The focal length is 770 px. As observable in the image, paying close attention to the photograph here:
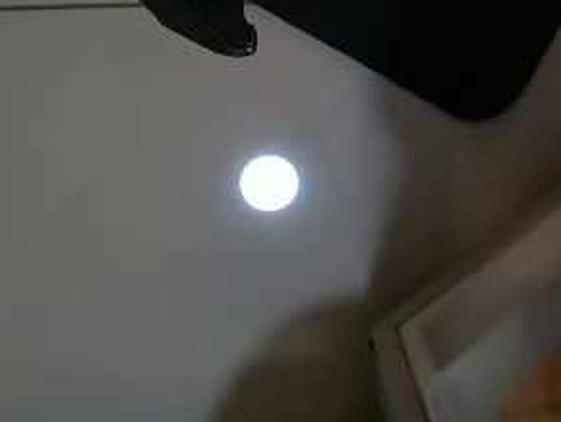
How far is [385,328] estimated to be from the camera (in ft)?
2.211

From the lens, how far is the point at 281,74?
0.689 m

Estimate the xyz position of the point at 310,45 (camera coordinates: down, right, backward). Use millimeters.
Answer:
(-148, 27, -680)

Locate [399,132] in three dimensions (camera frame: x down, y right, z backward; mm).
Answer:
(-74, 113, -716)

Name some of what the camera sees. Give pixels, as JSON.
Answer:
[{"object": "pale floor tiles", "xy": [88, 295]}]

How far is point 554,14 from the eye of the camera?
680mm

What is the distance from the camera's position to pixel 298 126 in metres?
0.706

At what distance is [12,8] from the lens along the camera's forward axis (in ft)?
2.132

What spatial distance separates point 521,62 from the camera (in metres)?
0.694

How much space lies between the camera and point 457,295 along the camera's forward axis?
0.636 meters

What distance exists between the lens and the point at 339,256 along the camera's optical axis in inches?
29.45
